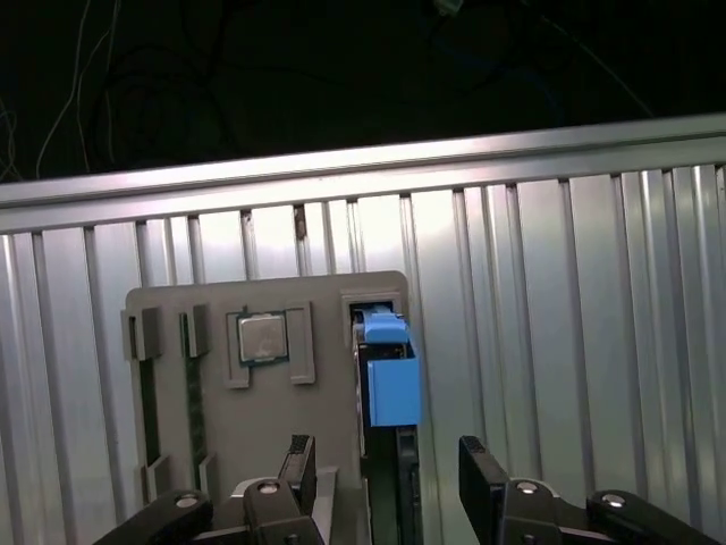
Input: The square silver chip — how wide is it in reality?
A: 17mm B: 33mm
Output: B: 33mm
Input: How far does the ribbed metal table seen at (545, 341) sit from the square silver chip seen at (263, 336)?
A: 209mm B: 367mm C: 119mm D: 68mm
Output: A: 209mm
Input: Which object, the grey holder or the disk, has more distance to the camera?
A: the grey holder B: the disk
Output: A: the grey holder
